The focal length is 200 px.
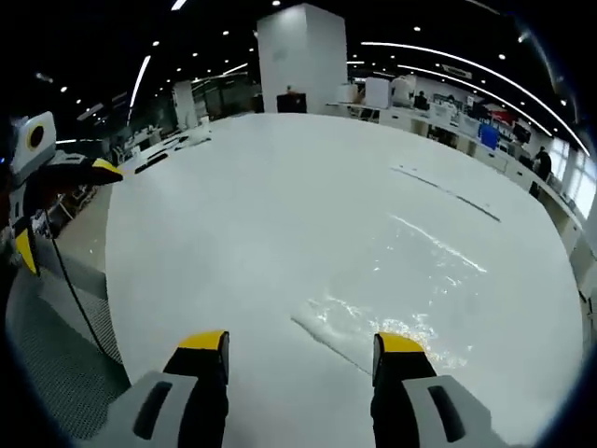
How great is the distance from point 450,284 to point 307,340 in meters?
0.174

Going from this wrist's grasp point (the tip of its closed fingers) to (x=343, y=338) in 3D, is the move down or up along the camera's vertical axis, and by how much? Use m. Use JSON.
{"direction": "down", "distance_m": 0.029}

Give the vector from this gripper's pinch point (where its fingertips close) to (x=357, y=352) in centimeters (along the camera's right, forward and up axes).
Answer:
(3.7, 1.2, -3.9)

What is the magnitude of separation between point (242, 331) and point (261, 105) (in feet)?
11.587

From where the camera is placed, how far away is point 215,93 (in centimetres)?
409.0

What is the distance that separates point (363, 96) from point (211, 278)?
8.990 ft

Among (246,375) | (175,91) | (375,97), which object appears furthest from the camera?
(175,91)

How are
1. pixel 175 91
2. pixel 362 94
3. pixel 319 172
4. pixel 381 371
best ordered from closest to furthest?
pixel 381 371
pixel 319 172
pixel 362 94
pixel 175 91

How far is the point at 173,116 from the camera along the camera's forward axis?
154.16 inches

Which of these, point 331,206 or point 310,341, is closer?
point 310,341

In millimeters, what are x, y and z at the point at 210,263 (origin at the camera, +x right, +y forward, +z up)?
(-106, 218, -30)

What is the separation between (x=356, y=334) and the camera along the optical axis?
15.1 centimetres

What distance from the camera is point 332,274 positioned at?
201 millimetres

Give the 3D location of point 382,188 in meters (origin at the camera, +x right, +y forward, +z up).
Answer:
(0.156, 0.335, 0.095)

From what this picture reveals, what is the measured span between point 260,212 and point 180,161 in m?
0.498

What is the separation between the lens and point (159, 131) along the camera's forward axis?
10.553 ft

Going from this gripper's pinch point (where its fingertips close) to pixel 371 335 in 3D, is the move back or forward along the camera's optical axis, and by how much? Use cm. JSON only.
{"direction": "forward", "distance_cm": 2.1}

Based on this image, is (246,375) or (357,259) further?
(357,259)

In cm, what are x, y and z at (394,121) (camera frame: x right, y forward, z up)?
(104.9, 171.1, 129.7)

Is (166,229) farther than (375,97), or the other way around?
(375,97)

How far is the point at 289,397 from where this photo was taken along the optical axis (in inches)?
4.50

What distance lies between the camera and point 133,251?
0.777 feet

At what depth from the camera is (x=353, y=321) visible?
16.1 centimetres

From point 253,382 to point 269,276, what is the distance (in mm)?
109

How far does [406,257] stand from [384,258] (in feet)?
0.096

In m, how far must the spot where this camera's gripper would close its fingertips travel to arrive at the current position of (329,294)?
0.059

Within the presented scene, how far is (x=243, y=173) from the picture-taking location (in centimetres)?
40.7
